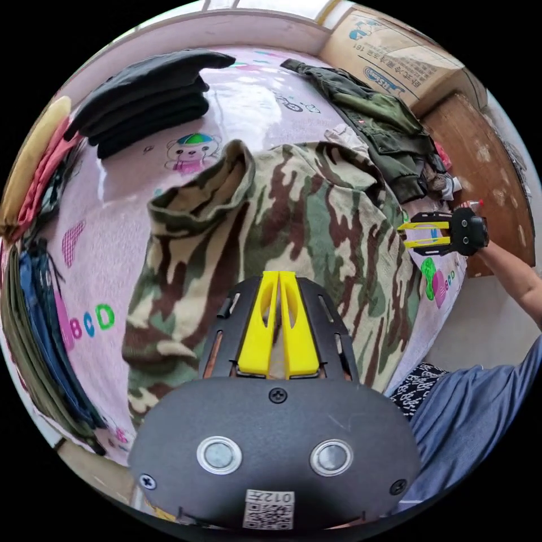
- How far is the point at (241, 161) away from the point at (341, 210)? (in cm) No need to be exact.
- 20 centimetres
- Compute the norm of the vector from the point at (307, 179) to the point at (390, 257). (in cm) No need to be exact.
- 24 centimetres
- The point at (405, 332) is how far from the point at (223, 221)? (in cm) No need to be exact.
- 44 centimetres
